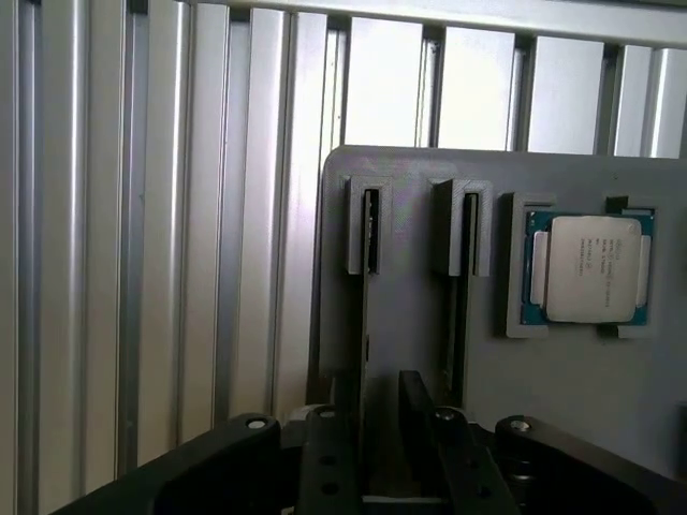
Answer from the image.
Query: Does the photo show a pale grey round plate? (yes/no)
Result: No
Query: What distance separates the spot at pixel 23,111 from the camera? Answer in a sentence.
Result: The z-distance from the camera to the spot at pixel 23,111 is 16.9 centimeters.
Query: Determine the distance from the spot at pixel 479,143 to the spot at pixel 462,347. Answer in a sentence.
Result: In the real scene, the spot at pixel 479,143 and the spot at pixel 462,347 are separated by 8.7 centimeters, point to point.
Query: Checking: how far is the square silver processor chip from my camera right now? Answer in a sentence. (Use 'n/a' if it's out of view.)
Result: Relative to the camera, the square silver processor chip sits at a depth of 16.5 centimeters.
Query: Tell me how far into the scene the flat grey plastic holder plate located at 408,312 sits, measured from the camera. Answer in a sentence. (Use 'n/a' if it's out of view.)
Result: Looking through the camera, the flat grey plastic holder plate located at 408,312 is about 17.6 centimeters away.
